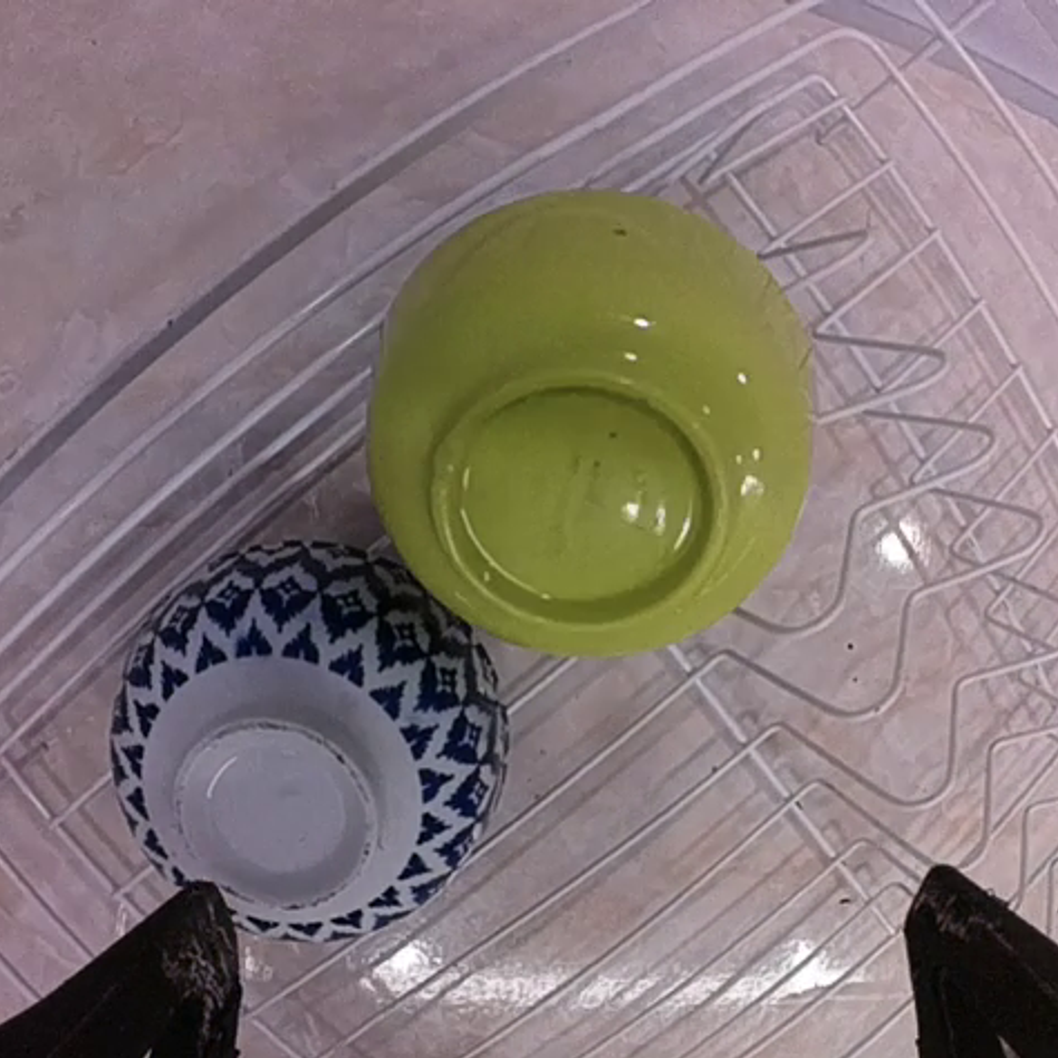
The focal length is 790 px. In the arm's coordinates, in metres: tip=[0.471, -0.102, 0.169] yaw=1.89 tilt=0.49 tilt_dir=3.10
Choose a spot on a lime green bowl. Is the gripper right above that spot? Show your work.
Lime green bowl: at (590, 407)
Spot straight below the gripper: (490, 736)
Offset right in the image ~ 0.014 m
Offset up in the image ~ 0.074 m
Image right, in the arm's axes = (cos(yaw), sin(yaw)) = (cos(1.89), sin(1.89)) = (-0.314, 0.949)
Image up, in the arm's axes = (-sin(yaw), cos(yaw)) = (-0.949, -0.314)
Move = offset right * image right + offset up * image up = 0.014 * (-0.314, 0.949) + 0.074 * (-0.949, -0.314) = (-0.075, -0.010) m
Target = tip + move = (0.471, -0.102) + (-0.075, -0.010) = (0.396, -0.112) m
Distance to move = sqrt((-0.075)**2 + (-0.010)**2) = 0.076 m
Lined up (within 0.02 m)? 0.076 >= 0.02, so no
